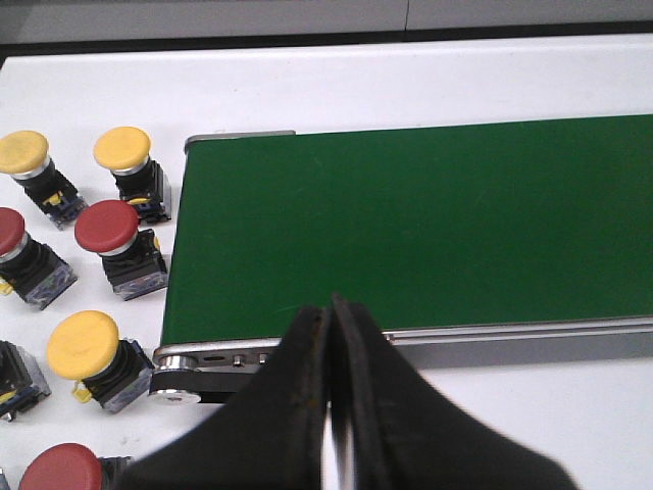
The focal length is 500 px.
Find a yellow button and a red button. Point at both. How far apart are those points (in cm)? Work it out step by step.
Yellow button: at (83, 344), depth ≈ 27.5 cm
Red button: at (107, 225), depth ≈ 31.2 cm
Gap in the image plane ≈ 6.5 cm
Depth gap = 31.2 − 27.5 = 3.7 cm
Distance = √(gap in the image plane² + depth gap²) = √(6.5² + 3.7²) = 7.5 cm
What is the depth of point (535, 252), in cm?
30.0
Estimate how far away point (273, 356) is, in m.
0.093
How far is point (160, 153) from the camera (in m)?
0.441
